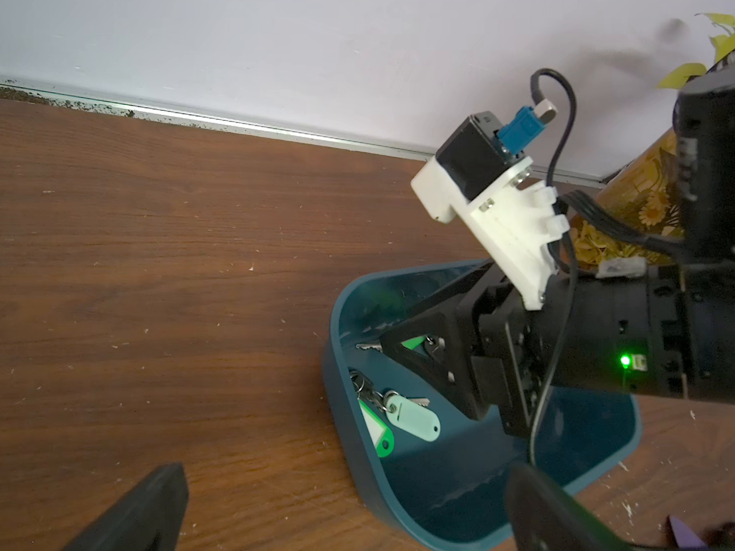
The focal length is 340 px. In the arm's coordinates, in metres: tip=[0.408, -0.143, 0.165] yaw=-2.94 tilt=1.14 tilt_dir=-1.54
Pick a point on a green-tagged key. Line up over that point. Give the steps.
Green-tagged key: at (407, 414)
Spot straight below the gripper: (259, 513)
Offset right in the image: about 0.106 m
Offset up in the image: about 0.062 m
Image right, in the arm's axes = (cos(yaw), sin(yaw)) = (cos(-2.94), sin(-2.94)) = (-0.980, -0.200)
Image up, in the arm's axes = (-sin(yaw), cos(yaw)) = (0.200, -0.980)
Move = offset right * image right + offset up * image up = 0.106 * (-0.980, -0.200) + 0.062 * (0.200, -0.980) = (-0.091, -0.082) m
Target = tip + move = (0.408, -0.143) + (-0.091, -0.082) = (0.317, -0.225) m
Length of the move = sqrt((-0.091)^2 + (-0.082)^2) = 0.122 m
Lined up already (within 0.02 m)? 0.122 >= 0.02, so no
